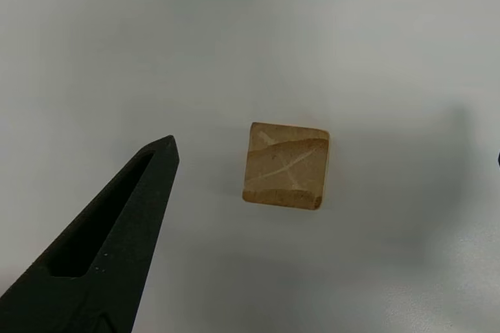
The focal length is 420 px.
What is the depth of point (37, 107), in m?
0.171
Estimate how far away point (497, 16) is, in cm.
15.6
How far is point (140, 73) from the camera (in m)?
0.168
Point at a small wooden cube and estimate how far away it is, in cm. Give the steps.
Location: (287, 153)
Endpoints: (281, 205), (291, 125)
Size in pixels = √((291 - 281)² + (205 - 125)²) = 81 px
True size ≈ 2.4 cm
Distance = focal length × true size / size in pixels = 420 × 2.4 / 81 = 12.4 cm
